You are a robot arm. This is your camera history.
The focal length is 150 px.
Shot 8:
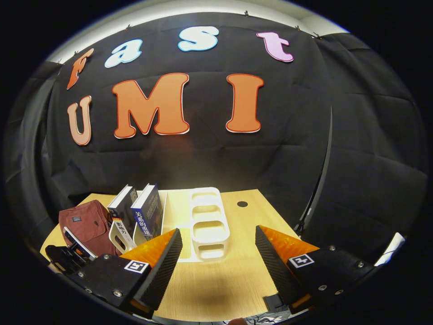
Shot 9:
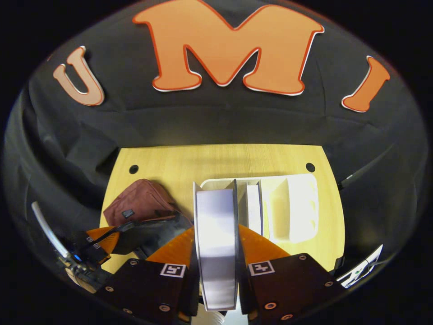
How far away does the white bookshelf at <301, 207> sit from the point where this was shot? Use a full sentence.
The camera is separated from the white bookshelf at <301, 207> by 13.7 in.

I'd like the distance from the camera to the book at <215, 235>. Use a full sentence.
From where the picture was taken, the book at <215, 235> is about 4.2 in away.

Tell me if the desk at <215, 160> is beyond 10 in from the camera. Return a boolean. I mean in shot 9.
True

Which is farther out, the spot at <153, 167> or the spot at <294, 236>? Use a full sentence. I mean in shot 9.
Out of the spot at <153, 167> and the spot at <294, 236>, the one further from the camera is the spot at <153, 167>.

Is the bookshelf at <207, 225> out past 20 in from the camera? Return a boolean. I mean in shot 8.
False

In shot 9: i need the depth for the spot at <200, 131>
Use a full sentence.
The camera is separated from the spot at <200, 131> by 20.4 in.

